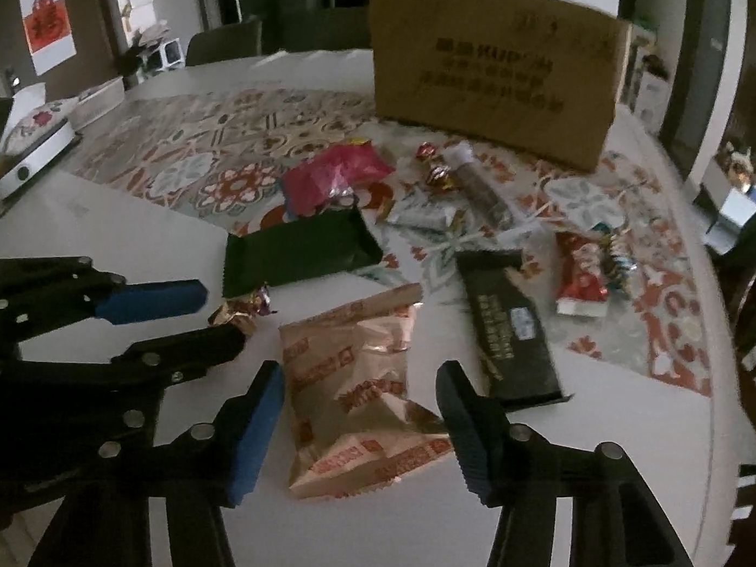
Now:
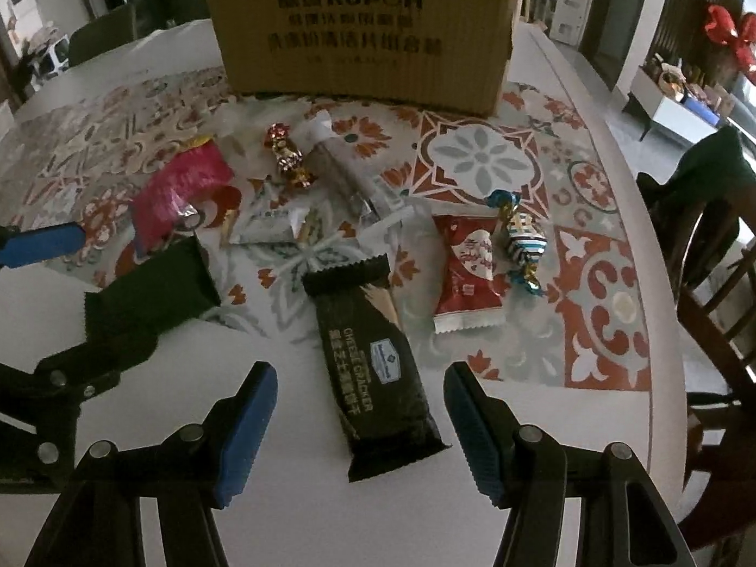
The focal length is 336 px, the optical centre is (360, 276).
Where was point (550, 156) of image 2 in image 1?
[637, 210]
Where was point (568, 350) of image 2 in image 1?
[651, 349]
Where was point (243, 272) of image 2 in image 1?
[396, 246]
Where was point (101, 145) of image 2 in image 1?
[239, 130]
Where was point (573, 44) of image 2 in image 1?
[653, 131]
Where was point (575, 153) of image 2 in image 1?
[655, 211]
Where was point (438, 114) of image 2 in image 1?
[552, 164]
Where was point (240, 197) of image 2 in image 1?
[392, 192]
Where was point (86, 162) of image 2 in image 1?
[222, 139]
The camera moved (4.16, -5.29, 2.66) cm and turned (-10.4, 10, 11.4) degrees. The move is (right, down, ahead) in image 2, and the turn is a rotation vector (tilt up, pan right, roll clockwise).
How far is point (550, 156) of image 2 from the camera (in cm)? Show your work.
Same point in image 1: (637, 210)
Lens distortion: too large to triangulate
Depth ≈ 20.9 cm
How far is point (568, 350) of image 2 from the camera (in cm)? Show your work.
Same point in image 1: (651, 349)
Lens distortion: too large to triangulate
Depth ≈ 14.0 cm
